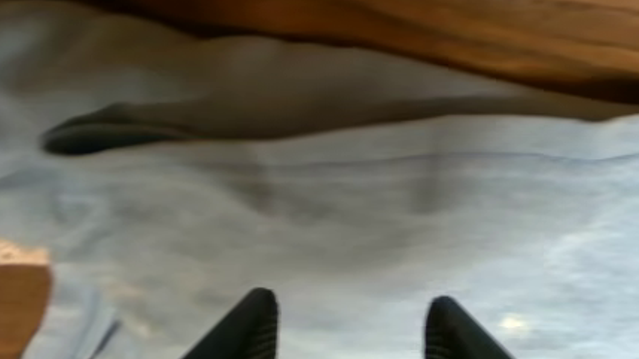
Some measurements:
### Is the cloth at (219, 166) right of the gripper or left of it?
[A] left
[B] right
A

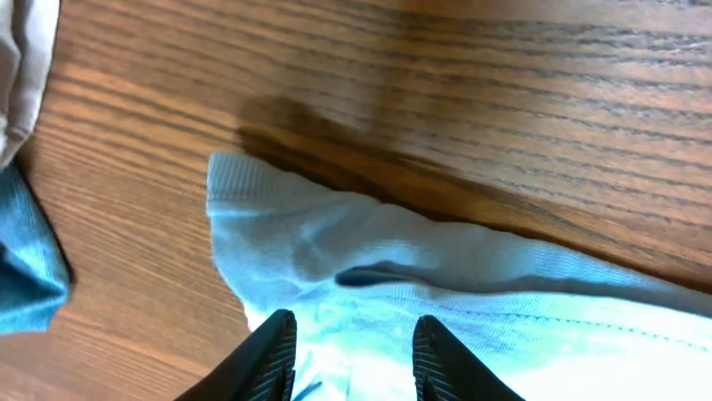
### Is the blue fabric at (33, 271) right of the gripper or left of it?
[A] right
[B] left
B

